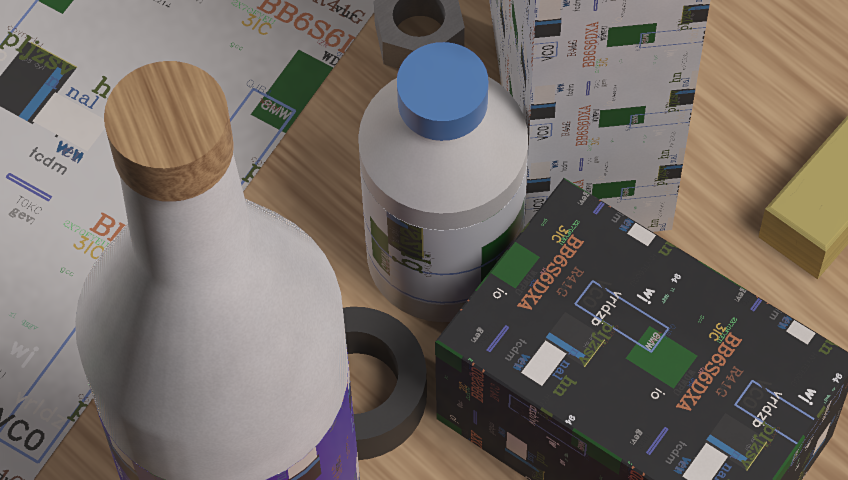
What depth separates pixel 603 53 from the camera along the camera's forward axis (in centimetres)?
79.6

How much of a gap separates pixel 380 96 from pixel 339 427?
0.492 feet

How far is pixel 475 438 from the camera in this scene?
0.87 m

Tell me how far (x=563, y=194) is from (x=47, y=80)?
0.735 ft

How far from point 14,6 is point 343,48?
13.1 centimetres

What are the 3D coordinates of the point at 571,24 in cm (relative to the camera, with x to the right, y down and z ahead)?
(4.7, -6.8, 77.8)

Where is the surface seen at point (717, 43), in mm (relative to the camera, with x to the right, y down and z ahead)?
(114, -76, 952)

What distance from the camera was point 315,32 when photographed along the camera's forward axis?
95.6 centimetres

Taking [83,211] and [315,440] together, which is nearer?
[315,440]

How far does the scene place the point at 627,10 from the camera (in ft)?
2.54

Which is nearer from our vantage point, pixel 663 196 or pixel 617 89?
pixel 617 89

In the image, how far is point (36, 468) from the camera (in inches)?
34.43

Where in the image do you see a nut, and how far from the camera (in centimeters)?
(406, 9), 95.3 centimeters

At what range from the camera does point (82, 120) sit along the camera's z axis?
940 mm

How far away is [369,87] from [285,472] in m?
0.26

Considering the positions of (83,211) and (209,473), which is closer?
(209,473)

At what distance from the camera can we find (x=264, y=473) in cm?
70.7

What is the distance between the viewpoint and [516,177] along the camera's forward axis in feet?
2.72
